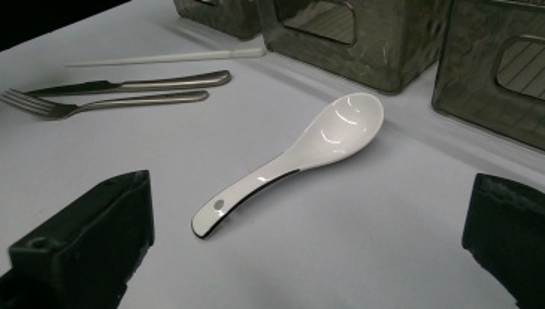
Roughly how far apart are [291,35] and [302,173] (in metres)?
0.140

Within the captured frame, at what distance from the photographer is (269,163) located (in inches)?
7.71

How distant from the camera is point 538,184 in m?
0.164

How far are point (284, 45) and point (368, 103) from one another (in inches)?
4.95

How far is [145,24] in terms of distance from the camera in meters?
0.438

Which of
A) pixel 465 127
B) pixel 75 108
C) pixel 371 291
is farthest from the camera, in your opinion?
pixel 75 108

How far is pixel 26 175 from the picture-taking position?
252 millimetres

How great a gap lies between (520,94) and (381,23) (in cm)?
9.0

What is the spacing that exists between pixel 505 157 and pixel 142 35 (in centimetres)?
40.7

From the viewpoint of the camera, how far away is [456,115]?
0.208m

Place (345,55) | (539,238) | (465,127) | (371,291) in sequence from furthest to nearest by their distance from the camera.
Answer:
(345,55)
(465,127)
(371,291)
(539,238)

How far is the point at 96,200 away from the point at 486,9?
19.3 cm

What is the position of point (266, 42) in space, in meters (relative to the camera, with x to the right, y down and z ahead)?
(-0.006, -0.108, 0.315)

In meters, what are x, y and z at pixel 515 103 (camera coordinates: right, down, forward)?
(0.134, -0.028, 0.176)

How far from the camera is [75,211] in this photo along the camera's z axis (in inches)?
2.48

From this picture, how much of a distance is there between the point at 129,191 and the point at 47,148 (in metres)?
0.257

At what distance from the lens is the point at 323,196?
0.184m

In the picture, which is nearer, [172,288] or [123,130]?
[172,288]

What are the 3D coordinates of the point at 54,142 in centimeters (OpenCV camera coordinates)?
(-18.6, -1.0, 27.6)

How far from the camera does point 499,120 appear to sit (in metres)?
0.188

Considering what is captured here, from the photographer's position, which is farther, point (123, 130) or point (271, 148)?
point (123, 130)

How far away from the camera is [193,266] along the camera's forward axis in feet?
0.552

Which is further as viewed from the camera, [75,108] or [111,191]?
[75,108]
